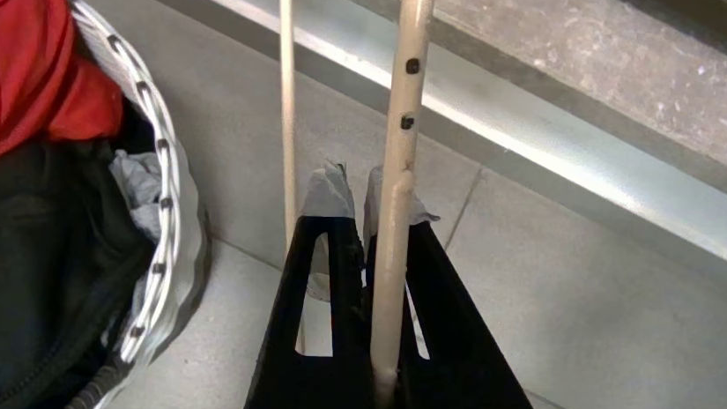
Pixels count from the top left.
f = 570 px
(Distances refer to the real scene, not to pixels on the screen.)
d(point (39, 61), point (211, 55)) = 39.4cm.
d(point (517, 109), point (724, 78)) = 17.9cm.
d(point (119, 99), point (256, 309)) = 33.1cm.
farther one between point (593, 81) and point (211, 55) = Point (211, 55).
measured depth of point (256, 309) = 67.9cm.
